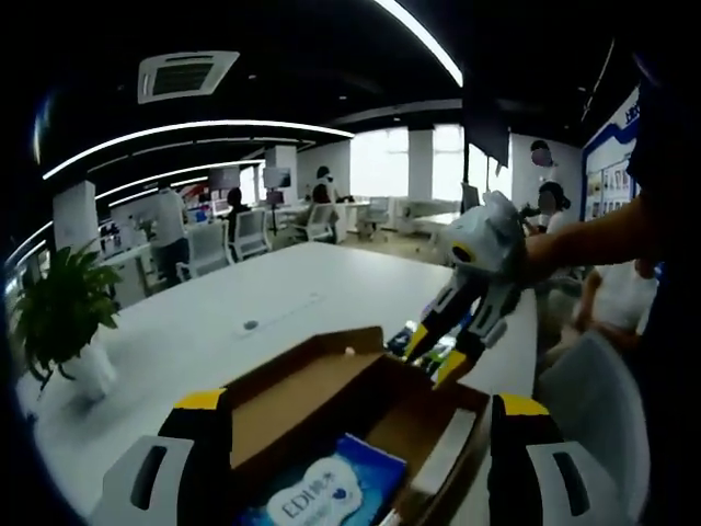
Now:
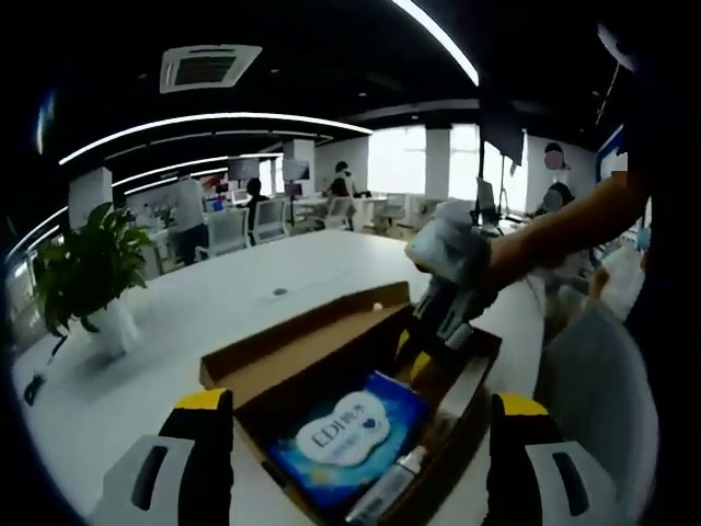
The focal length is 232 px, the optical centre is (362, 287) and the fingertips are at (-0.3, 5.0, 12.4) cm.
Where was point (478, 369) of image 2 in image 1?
[463, 427]
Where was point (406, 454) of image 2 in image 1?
[379, 522]
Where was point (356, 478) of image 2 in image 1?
out of view
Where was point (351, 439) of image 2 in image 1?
[321, 511]
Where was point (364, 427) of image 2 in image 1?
[334, 498]
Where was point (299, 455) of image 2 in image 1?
[270, 522]
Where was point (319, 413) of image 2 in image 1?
[288, 481]
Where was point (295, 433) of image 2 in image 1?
[265, 501]
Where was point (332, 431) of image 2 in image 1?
[302, 501]
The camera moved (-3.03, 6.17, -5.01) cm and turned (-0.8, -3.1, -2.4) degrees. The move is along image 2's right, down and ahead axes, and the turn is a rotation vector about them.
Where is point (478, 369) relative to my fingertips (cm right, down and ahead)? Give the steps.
Same point in image 1: (463, 427)
Lens distortion: too large to triangulate
Depth by eye ≈ 24.9 cm
Right of the camera ≈ 14.3 cm
Down from the camera ≈ 10.1 cm
From the fingertips = (right, down, depth) − fingertips = (14.3, 10.1, 24.9) − (-0.3, 5.0, 12.4) = (14.6, 5.1, 12.5) cm
Between the fingers? no
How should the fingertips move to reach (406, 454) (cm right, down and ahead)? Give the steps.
Same point in image 1: (379, 522)
Lens distortion: too large to triangulate
Depth by eye ≈ 19.4 cm
Right of the camera ≈ 4.6 cm
Down from the camera ≈ 17.4 cm
From the fingertips = (right, down, depth) − fingertips = (4.6, 17.4, 19.4) − (-0.3, 5.0, 12.4) = (4.9, 12.4, 7.0) cm
Between the fingers? no
